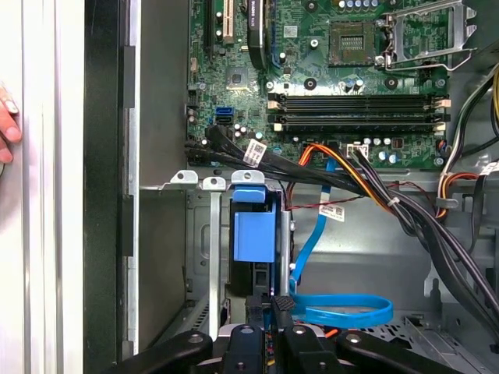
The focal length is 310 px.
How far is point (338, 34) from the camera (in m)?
0.29
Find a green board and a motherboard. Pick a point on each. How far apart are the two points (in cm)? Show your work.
Green board: at (297, 26), depth ≈ 29.8 cm
Motherboard: at (293, 74), depth ≈ 29.9 cm
Offset in the image plane ≈ 4.7 cm
Depth offset = 29.9 - 29.8 = 0.1 cm
Total distance = √(offset in the image plane² + depth offset²) = √(4.7² + 0.1²) = 4.7 cm
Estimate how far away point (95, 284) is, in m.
0.15
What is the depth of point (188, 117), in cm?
30.2
